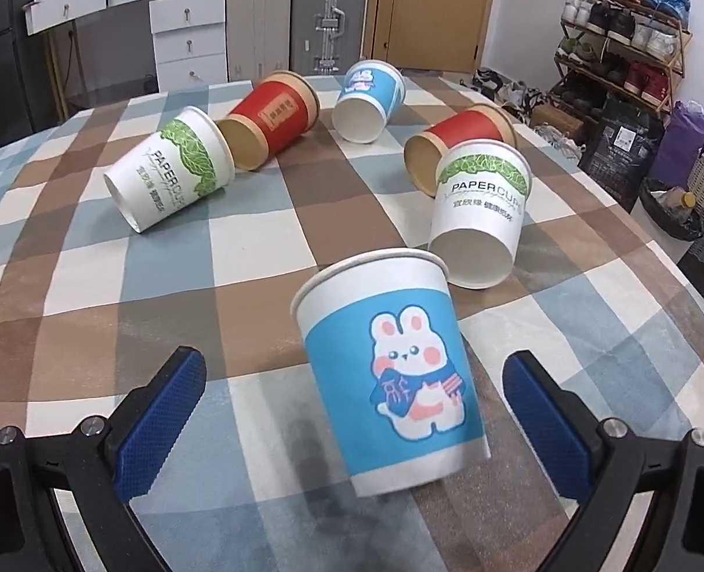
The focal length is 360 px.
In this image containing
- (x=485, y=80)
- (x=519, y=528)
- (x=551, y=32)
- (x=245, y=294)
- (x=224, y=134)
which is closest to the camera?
(x=519, y=528)

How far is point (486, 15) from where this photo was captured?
1.911 metres

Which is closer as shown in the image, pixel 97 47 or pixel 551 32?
pixel 97 47

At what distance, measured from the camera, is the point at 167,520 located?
118 mm

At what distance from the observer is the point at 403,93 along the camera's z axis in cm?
36.0

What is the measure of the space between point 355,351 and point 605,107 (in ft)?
5.681

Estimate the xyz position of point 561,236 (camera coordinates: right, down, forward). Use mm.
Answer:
(183, -40, 272)

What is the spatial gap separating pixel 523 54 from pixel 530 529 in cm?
263.8

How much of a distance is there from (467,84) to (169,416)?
8.457ft

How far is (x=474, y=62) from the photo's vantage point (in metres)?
2.203

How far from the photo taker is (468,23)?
76.28 inches

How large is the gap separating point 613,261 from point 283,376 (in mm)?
287

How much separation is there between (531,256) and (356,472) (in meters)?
0.212

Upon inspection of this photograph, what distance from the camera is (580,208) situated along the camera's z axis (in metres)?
0.308

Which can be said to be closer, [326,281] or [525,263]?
[326,281]

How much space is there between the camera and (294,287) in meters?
0.214

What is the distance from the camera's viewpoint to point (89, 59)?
1275mm

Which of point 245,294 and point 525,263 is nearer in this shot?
point 245,294

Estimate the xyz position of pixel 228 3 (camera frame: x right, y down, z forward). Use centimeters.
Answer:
(-55.0, -120.6, 111.6)

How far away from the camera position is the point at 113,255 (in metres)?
0.215

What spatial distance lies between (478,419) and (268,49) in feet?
5.699

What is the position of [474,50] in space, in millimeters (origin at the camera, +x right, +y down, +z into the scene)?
(929, -1735, 2125)

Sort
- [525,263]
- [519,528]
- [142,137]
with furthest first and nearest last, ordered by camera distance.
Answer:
[142,137] → [525,263] → [519,528]
